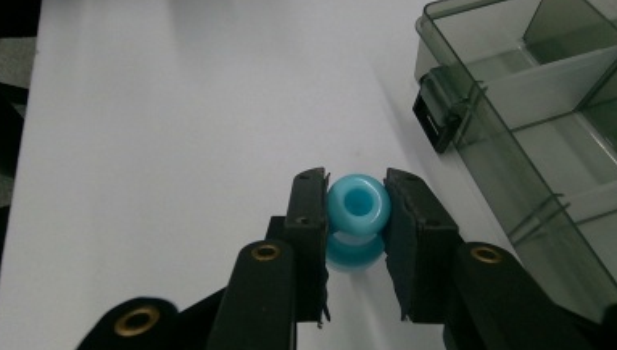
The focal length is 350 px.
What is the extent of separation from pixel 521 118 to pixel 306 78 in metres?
0.11

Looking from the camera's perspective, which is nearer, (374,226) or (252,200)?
(374,226)

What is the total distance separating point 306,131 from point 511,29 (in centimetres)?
11.6

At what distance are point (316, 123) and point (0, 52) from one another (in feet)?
5.51

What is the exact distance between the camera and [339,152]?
0.559ft

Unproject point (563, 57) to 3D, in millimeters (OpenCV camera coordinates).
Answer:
(121, -56, 160)

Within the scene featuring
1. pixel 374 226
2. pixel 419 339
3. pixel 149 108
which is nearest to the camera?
pixel 374 226

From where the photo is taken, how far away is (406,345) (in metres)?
0.13

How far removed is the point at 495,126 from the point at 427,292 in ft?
0.25

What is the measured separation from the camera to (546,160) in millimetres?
152

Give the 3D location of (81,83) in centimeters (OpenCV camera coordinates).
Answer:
(-14.0, -5.7, 21.9)

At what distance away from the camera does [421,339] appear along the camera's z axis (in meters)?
0.13

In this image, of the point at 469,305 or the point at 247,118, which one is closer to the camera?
the point at 469,305

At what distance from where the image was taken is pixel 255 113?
18.9cm

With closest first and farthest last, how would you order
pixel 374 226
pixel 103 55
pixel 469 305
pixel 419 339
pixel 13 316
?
pixel 469 305
pixel 374 226
pixel 419 339
pixel 13 316
pixel 103 55

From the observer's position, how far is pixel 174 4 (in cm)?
24.4

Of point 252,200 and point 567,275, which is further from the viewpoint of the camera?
point 252,200

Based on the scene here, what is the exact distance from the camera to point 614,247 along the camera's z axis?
0.13 meters

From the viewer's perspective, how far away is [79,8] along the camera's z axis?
0.840ft

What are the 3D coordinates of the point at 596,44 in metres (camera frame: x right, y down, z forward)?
(0.121, -0.055, 0.141)

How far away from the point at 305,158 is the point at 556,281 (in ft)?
0.36

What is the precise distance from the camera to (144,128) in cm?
19.4
